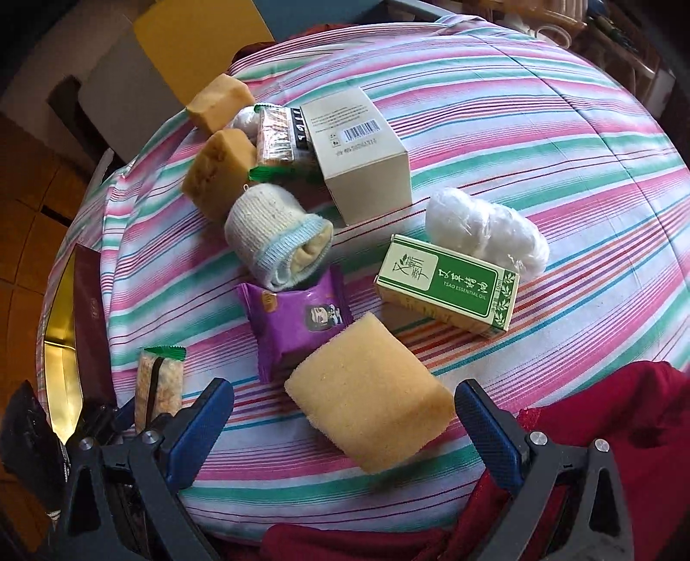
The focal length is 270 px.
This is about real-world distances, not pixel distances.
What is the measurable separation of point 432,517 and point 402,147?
0.216 meters

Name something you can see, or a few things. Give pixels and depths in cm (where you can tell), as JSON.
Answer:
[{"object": "cream carton", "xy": [358, 151], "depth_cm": 13.3}, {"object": "red garment", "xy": [603, 423]}, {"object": "purple snack pouch", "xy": [302, 319], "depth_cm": 13.4}, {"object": "rolled white sock", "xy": [275, 234], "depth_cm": 14.4}, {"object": "yellow sponge block", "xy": [368, 397], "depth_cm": 10.9}]

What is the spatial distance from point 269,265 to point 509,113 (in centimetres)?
25.9

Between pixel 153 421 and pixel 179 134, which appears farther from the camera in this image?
pixel 179 134

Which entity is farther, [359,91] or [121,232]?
[121,232]

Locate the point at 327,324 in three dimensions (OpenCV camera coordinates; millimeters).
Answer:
(-8, 11, 138)

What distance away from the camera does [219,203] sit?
18.5 cm

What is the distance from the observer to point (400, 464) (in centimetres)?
12.8

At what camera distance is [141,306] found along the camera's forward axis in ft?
0.714

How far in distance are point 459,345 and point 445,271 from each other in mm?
46

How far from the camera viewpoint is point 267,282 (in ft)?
0.488

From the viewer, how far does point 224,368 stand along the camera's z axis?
0.571ft

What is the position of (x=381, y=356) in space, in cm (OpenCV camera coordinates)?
(1.6, 2.4, 11.3)

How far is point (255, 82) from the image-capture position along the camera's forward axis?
10.65 inches

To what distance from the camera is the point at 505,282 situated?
0.112 m

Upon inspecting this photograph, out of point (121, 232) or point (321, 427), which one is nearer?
point (321, 427)

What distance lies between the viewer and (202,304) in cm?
19.5

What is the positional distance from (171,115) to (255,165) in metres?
0.892
